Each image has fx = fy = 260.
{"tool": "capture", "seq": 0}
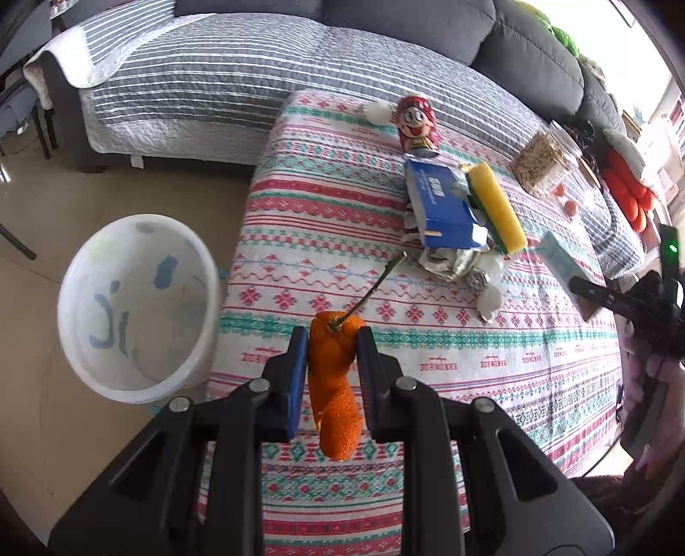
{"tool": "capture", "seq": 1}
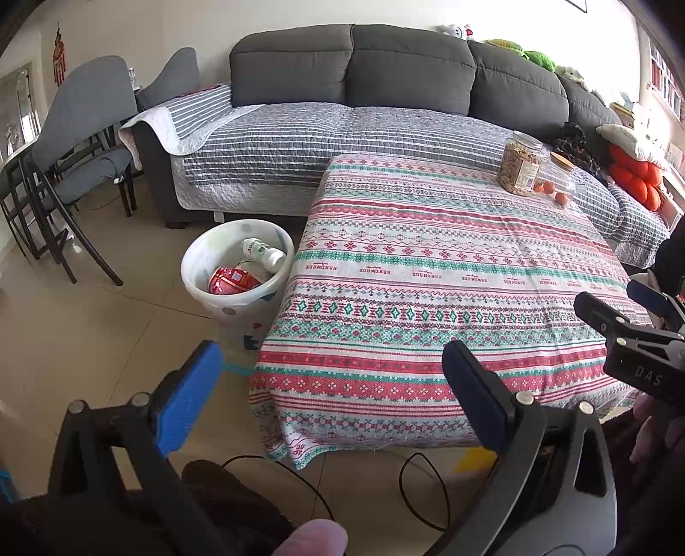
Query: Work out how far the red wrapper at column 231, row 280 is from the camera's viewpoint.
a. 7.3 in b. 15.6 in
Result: b
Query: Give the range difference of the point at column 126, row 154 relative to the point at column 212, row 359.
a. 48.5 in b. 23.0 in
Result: b
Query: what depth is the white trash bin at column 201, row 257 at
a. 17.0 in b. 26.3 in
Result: a
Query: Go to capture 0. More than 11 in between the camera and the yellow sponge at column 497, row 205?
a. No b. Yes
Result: a
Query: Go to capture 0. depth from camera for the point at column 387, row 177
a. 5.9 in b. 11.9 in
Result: b
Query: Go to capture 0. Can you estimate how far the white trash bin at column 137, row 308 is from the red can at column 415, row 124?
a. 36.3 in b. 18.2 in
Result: b
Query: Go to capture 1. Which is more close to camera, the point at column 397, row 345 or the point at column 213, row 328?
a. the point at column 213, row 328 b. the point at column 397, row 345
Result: b
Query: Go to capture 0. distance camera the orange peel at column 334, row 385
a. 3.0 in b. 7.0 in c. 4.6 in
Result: c
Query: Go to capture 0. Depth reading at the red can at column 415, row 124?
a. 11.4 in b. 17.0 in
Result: a
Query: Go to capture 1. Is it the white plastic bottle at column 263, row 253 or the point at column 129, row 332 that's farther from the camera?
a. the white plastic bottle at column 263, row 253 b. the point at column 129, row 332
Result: b
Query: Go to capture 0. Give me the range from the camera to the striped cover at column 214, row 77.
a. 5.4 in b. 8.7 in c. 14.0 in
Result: c
